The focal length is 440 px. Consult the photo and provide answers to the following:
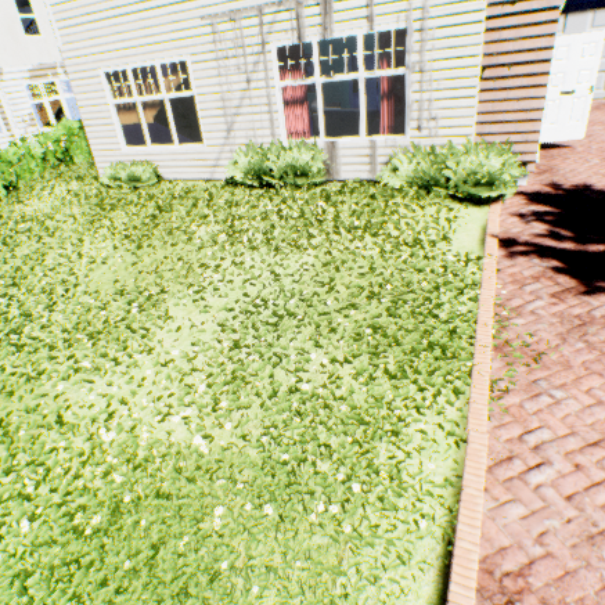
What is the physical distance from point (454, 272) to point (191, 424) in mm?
4493

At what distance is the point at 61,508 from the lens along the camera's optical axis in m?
4.46

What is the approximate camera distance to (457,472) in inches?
171

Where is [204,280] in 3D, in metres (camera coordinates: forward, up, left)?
(7.66, 0.38, 1.73)

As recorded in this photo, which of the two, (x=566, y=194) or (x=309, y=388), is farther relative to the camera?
(x=566, y=194)

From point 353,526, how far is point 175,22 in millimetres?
10665

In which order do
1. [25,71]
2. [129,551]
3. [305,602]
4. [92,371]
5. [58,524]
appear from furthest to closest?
[25,71]
[92,371]
[58,524]
[129,551]
[305,602]

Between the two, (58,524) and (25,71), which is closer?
(58,524)

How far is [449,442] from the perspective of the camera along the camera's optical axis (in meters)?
4.62

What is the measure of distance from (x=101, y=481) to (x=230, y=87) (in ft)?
28.6

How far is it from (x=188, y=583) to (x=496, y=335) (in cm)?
438

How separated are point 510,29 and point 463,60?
0.95 metres

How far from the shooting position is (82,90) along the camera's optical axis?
461 inches

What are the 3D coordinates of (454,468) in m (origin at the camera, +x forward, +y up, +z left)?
(4.37, -1.61, -1.46)

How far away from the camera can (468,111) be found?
8505 millimetres

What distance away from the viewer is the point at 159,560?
394cm

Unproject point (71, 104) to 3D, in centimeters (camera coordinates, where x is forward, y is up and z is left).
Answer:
(2102, 962, 1129)

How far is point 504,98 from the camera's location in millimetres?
8660

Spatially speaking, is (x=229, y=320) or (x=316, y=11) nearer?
(x=229, y=320)

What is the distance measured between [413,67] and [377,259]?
3.94 m

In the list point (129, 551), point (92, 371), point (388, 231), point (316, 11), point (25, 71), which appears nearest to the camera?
point (129, 551)

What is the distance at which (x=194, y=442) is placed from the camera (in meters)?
4.87

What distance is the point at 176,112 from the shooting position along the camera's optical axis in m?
13.5
